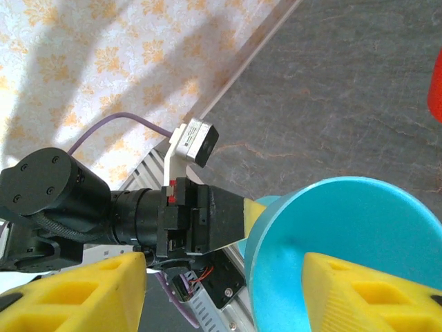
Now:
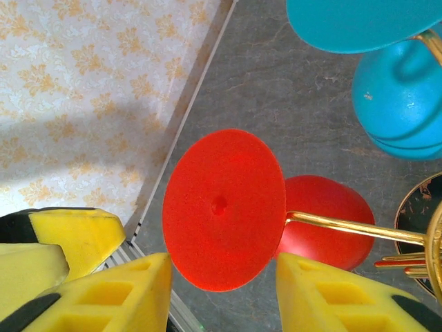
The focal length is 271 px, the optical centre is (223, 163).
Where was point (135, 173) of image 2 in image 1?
[195, 85]
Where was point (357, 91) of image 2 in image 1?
out of view
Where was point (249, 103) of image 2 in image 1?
[346, 33]
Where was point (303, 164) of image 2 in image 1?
[400, 92]
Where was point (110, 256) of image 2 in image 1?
[143, 164]
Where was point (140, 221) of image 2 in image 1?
hidden
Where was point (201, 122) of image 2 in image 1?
[284, 46]
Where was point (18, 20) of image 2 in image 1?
out of view
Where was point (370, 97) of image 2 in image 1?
out of view
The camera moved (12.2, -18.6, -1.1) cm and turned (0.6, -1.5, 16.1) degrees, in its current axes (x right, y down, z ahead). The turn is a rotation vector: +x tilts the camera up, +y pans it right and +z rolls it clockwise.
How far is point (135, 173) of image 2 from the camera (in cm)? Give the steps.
Match in image 1: (195, 85)
Lens distortion: small
With the camera's turn undone = (195, 85) rotated by (-0.6, 1.5, -16.1) degrees = (182, 98)
Parallax in y = 98 - 173 = -75 px
Pixels from centre = 98 - 163 = -65 px
Depth = (focal length * move down - pixels from centre * move ahead) / parallax = (271 * (-18.6) - (-65) * (-1.1)) / (-75) = (-5040.6 - 71.5) / (-75) = -5112.1 / (-75) = 68.2 cm
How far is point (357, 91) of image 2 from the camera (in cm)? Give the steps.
Match in image 1: out of view, so can't triangulate
Depth by eye: about 18.7 cm
